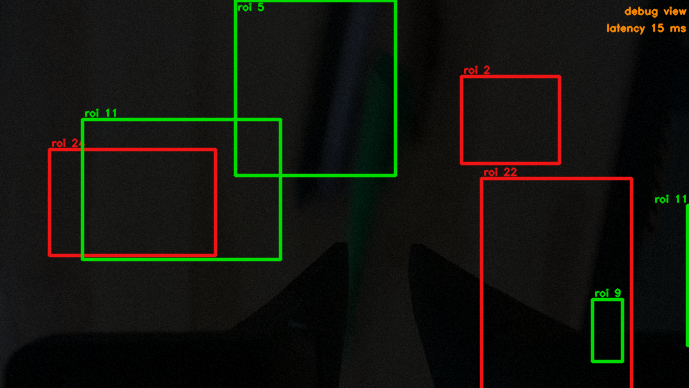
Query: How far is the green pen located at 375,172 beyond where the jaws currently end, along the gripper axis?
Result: ~4.6 centimeters.
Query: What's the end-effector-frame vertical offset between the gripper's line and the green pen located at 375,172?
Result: Up by 1.4 centimeters.
